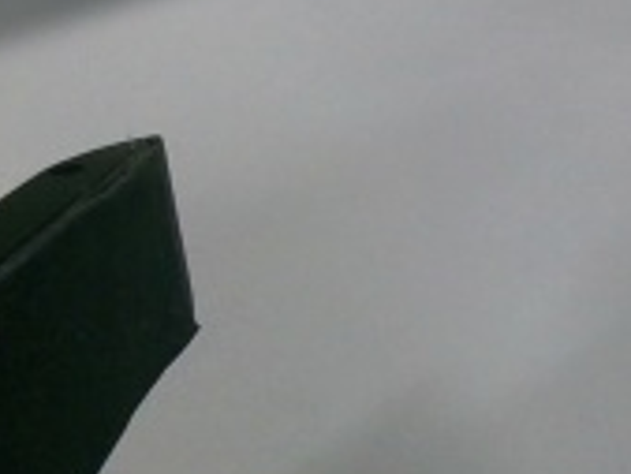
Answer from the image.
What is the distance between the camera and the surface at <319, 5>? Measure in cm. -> Around 20.8 cm.
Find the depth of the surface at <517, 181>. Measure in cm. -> Around 17.4 cm.
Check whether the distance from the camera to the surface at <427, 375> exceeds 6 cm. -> Yes.
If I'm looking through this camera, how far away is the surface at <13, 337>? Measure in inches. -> Around 2.7 in.
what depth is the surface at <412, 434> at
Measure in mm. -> Around 142 mm.
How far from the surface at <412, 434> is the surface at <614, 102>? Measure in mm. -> Around 98 mm.
